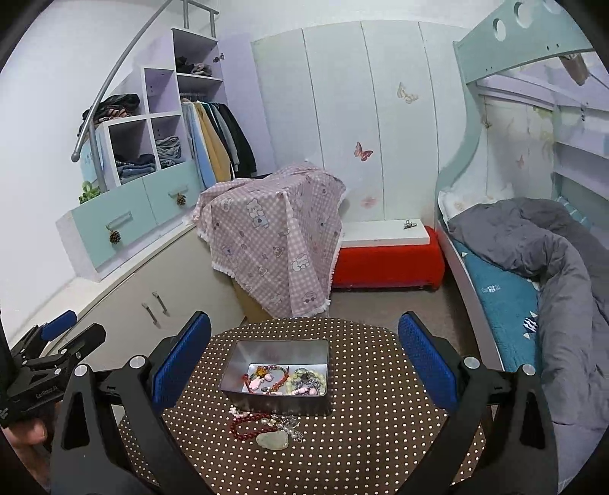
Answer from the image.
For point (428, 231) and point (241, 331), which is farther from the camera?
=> point (428, 231)
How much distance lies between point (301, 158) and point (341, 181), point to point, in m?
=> 0.32 m
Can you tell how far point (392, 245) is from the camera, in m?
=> 1.35 m
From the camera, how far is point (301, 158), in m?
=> 1.55 m
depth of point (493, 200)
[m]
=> 1.19 m
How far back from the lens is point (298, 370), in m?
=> 0.33 m
